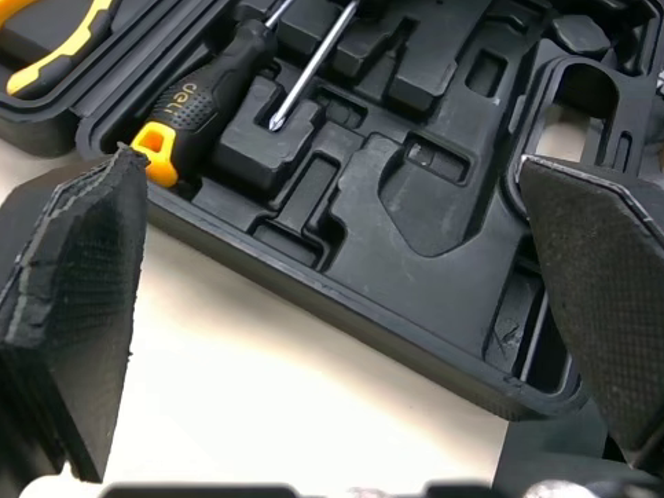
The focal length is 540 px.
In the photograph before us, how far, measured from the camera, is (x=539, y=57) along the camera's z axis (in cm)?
24.5

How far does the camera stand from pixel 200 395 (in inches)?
7.26

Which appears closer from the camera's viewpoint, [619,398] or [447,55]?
[619,398]

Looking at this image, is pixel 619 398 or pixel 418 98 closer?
pixel 619 398

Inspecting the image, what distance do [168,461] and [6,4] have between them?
17.9cm

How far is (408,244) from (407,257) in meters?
0.019

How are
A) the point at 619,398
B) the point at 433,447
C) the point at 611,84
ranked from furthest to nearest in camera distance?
the point at 611,84
the point at 433,447
the point at 619,398

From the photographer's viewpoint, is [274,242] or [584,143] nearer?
[274,242]

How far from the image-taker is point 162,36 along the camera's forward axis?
200 millimetres

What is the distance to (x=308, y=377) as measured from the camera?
194 mm

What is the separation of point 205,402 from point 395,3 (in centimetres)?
19.0

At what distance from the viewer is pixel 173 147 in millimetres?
182

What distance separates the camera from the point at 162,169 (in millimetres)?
182

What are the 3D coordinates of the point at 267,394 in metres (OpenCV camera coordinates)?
(-0.023, 0.050, 0.189)

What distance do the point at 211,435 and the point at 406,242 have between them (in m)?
0.092

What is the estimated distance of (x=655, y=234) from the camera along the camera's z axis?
6.8cm

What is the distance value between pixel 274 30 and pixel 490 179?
0.362ft

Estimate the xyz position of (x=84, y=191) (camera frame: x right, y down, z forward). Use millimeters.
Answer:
(-33, -8, 69)

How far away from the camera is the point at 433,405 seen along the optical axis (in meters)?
0.196

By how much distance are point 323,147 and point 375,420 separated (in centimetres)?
10.4

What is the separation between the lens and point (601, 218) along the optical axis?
7.7 centimetres

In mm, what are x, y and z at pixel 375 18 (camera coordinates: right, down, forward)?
(20, -103, 237)

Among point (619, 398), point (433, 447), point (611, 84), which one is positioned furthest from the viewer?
point (611, 84)
